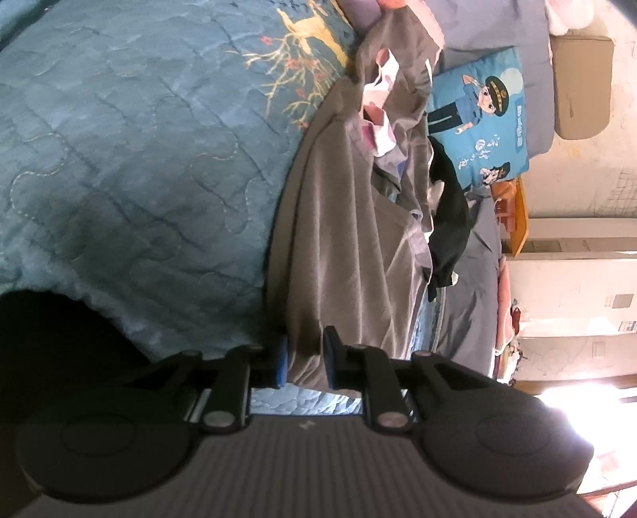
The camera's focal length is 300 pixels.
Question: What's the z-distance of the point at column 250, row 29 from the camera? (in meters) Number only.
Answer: 0.166

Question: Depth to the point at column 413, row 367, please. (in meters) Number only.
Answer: 0.090

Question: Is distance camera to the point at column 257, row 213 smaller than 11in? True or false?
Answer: true

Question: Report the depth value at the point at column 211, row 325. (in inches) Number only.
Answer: 6.2

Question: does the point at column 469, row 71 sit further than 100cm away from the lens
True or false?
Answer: false

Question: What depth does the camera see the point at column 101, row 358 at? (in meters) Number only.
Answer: 0.113

